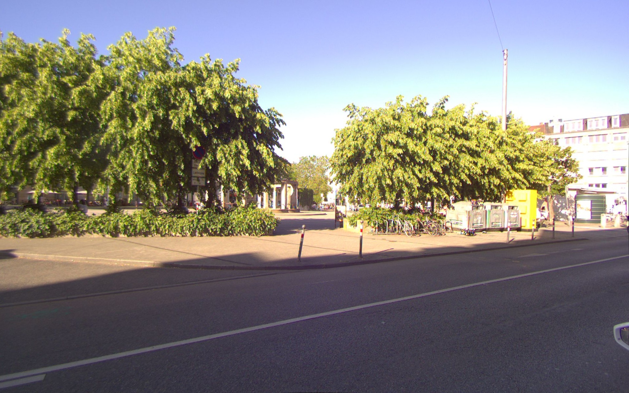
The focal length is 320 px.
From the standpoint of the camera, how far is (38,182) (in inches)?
463

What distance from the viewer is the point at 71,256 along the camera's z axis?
8.59 metres

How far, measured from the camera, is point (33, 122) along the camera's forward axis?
1148 cm

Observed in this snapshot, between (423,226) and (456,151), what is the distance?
463 centimetres

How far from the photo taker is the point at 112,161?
39.5ft

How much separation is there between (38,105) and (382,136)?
1354 centimetres

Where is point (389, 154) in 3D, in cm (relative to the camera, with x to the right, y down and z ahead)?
(362, -211, 1607)

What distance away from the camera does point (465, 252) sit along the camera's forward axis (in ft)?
34.8

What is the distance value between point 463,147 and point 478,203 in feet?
10.1

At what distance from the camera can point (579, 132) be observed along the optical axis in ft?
218

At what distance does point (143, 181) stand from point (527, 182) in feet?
73.1

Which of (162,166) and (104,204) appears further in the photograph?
(104,204)

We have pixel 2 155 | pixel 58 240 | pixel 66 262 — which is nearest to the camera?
pixel 66 262

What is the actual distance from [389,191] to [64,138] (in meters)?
13.4

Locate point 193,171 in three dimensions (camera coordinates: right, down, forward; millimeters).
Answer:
(-5129, -1075, 13365)

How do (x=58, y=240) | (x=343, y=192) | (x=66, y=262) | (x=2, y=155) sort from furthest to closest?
(x=343, y=192), (x=2, y=155), (x=58, y=240), (x=66, y=262)

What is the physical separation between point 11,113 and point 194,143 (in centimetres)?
578

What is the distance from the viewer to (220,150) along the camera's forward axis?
41.7 feet

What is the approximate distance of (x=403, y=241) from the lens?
12487 mm

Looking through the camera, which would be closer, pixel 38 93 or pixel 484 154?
pixel 38 93

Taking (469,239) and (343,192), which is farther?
(343,192)

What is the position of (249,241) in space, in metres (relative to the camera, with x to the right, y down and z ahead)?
(-2.41, 1.48, 11.56)

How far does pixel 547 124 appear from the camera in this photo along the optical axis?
72.6 meters
